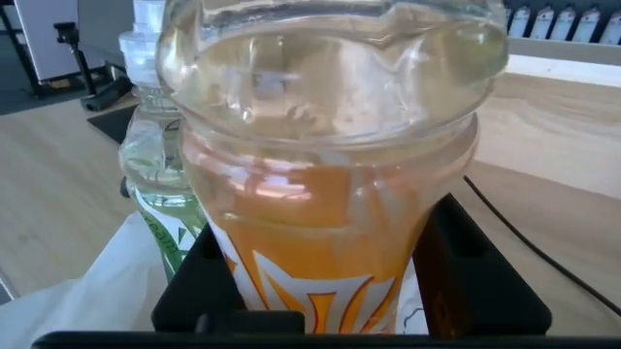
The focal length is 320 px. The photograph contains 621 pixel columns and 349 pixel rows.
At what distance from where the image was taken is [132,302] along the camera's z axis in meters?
0.226

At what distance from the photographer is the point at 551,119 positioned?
39.8 centimetres

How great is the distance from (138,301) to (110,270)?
31mm

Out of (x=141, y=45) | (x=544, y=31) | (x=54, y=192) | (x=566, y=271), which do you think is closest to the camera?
(x=141, y=45)

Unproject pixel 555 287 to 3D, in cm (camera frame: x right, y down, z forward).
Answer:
(21.8, 10.0, 28.7)

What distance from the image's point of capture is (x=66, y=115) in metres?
0.615

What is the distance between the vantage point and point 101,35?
0.557 metres

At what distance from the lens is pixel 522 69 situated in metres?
0.306

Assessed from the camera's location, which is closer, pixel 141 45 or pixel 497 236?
pixel 141 45

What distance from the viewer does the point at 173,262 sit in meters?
0.165

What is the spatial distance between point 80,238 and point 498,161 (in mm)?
535

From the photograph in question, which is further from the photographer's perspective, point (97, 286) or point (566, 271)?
point (566, 271)

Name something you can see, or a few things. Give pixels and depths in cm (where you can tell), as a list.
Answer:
- orange bottle [330, 194]
- green bottle [155, 165]: 13.2 cm

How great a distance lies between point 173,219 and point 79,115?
61.9 centimetres

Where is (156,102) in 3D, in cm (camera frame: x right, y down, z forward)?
(-6.2, -3.0, 12.8)

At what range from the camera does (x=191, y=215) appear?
0.476 feet

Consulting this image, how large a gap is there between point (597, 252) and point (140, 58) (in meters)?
0.423

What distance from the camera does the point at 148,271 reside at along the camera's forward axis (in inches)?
8.97
